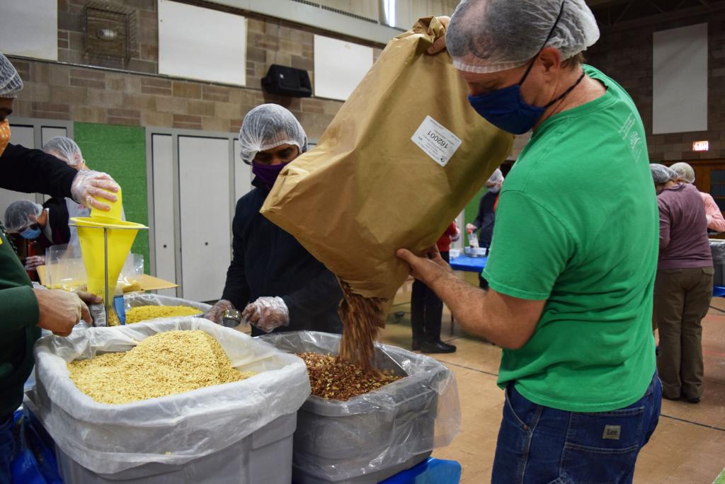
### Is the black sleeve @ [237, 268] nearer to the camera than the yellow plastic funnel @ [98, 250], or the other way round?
the yellow plastic funnel

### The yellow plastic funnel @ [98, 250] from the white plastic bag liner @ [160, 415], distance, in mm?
approximately 902 millimeters

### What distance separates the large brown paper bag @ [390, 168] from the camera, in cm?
approximately 189.2 centimeters

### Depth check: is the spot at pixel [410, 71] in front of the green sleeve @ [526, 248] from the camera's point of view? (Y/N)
N

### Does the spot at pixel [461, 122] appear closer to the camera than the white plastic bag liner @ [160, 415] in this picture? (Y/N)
N

